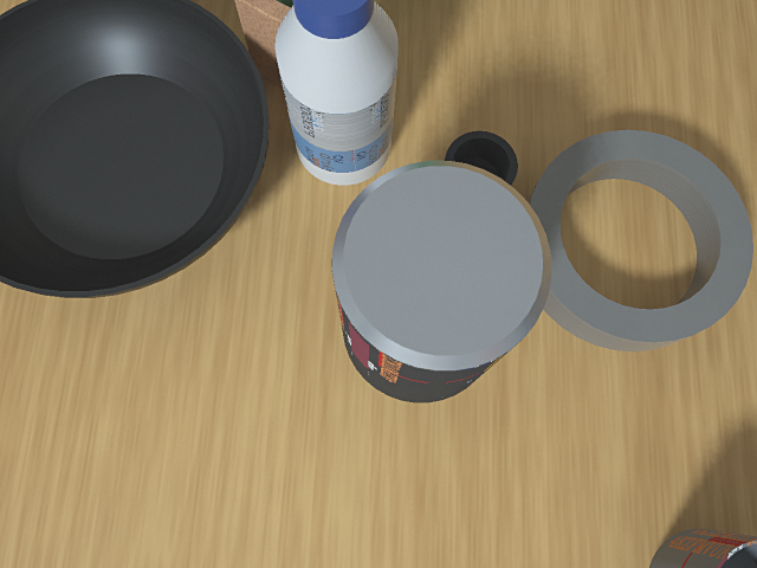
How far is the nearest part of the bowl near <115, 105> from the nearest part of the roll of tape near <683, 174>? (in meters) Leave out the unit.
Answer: 0.126
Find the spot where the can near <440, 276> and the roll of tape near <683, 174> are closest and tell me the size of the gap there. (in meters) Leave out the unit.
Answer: 0.021
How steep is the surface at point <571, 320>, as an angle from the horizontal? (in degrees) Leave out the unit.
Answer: 89
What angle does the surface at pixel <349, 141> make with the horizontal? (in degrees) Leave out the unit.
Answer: 90
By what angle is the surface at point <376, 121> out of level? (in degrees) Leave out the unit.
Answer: 90
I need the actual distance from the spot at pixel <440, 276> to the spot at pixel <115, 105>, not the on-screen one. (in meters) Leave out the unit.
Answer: 0.222
